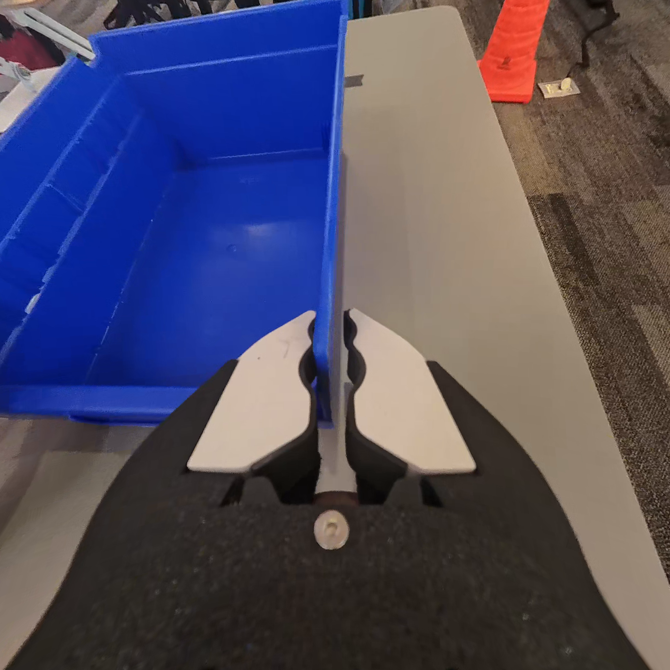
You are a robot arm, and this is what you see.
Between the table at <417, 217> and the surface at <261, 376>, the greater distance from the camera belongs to the table at <417, 217>.
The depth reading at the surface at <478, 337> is one hundred ninety millimetres.
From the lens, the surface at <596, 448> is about one hundred fifty-five millimetres away.
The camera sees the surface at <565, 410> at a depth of one hundred sixty-five millimetres.
